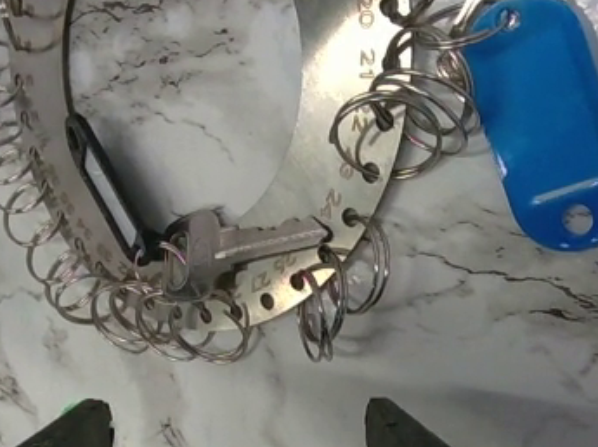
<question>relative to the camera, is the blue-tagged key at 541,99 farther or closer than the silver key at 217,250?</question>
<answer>Closer</answer>
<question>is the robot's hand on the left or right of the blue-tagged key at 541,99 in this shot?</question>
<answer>Left</answer>
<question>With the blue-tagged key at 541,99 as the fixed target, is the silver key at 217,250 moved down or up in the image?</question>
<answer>Up</answer>
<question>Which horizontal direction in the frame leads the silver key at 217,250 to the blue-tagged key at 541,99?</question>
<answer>Right</answer>
